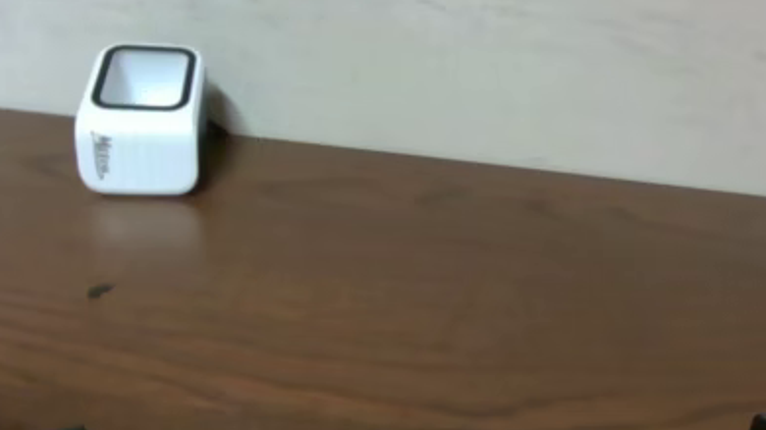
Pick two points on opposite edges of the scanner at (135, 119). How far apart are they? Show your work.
Physical span ≈ 8.8 cm
Endpoints: (75, 117), (201, 122)
Span in the image = √((201 - 75)² + (122 - 117)²) = 126 px
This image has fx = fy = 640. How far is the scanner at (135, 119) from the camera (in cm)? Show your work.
Distance = focal length · physical span / span in the image = 640 · 8.8 / 126 = 44.7 cm
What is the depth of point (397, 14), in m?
0.532
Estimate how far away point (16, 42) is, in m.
0.570
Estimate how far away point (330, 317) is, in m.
0.388
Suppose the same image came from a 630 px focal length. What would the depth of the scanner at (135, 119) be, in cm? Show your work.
Distance = focal length · physical span / span in the image = 630 · 8.8 / 126 = 44.0 cm
